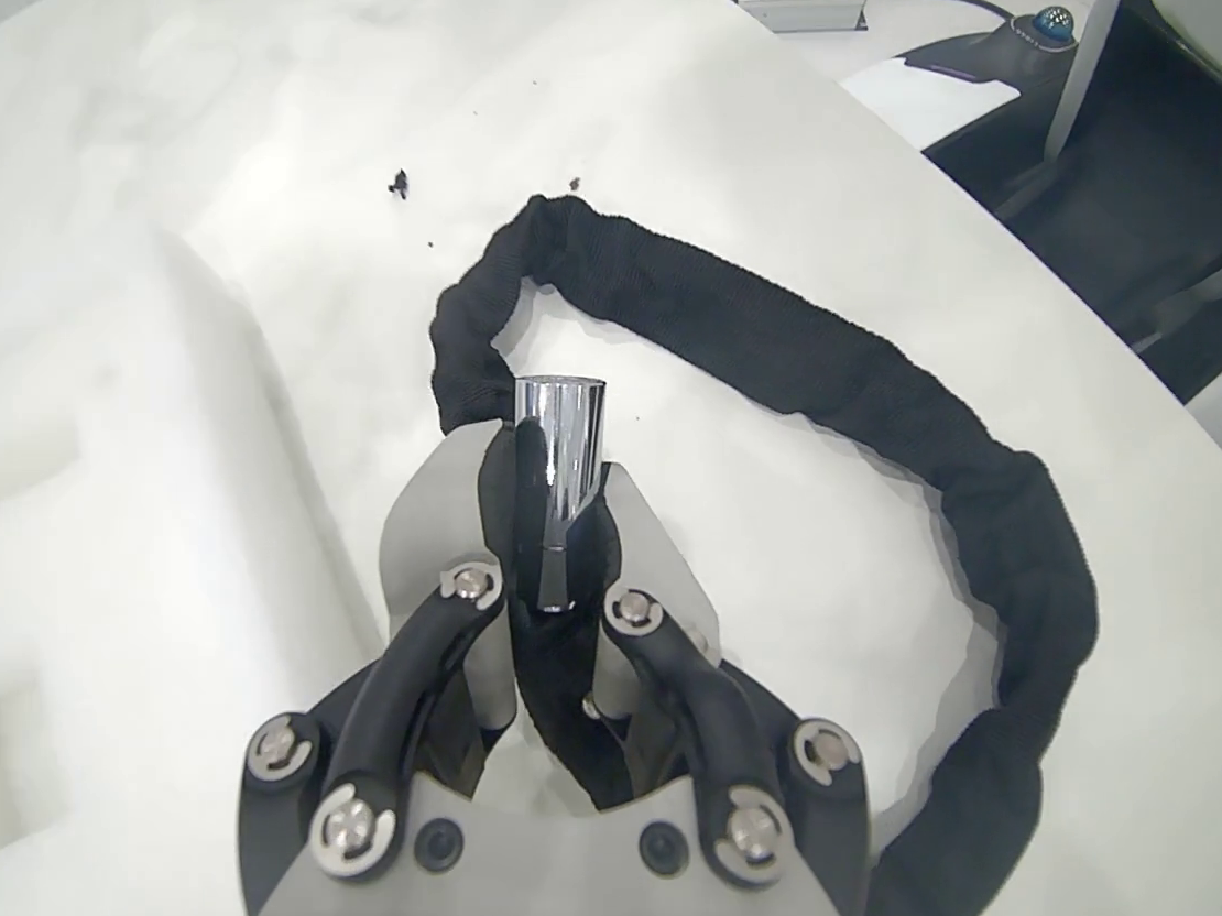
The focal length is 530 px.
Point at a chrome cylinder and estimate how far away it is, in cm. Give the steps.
Position in the image: (558, 411)
Endpoints: (560, 377), (560, 611)
Span in pixels = 611 - 377 = 234 px
Real span: about 4.9 cm
Distance from the camera = focal length * real span / span in pixels = 530 * 4.9 / 234 = 11.1 cm
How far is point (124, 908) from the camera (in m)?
0.12
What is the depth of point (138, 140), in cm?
24.7
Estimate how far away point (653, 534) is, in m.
0.10
